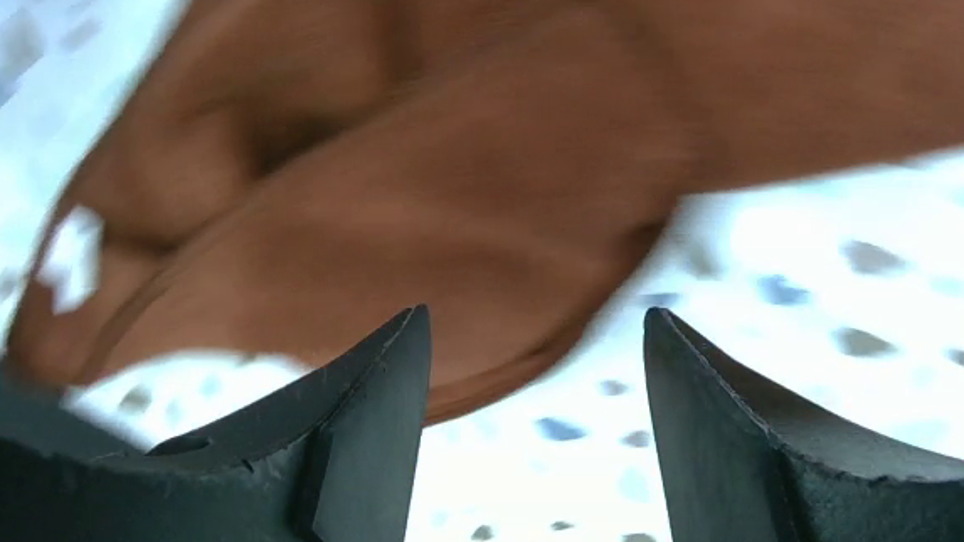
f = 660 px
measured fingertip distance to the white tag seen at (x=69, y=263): 209 millimeters
